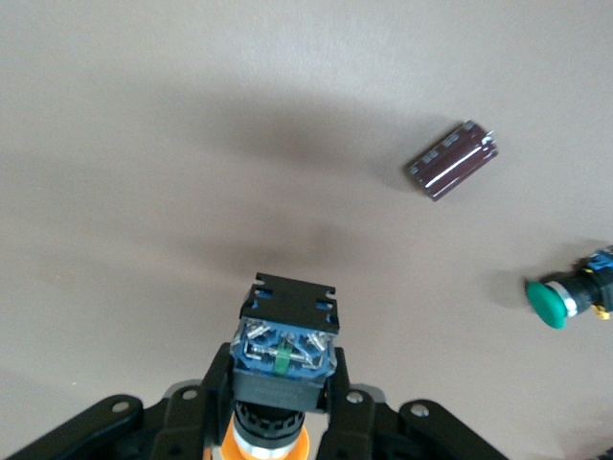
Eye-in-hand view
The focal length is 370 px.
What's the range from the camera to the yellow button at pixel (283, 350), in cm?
It's about 13.0 centimetres away.
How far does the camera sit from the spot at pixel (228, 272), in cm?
It's about 30.0 centimetres away.
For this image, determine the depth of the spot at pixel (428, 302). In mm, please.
I'd estimate 307 millimetres.
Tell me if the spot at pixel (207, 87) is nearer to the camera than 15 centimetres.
No
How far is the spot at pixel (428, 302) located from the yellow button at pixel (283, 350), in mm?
Straight line: 209 millimetres.
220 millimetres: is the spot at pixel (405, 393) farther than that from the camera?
Yes
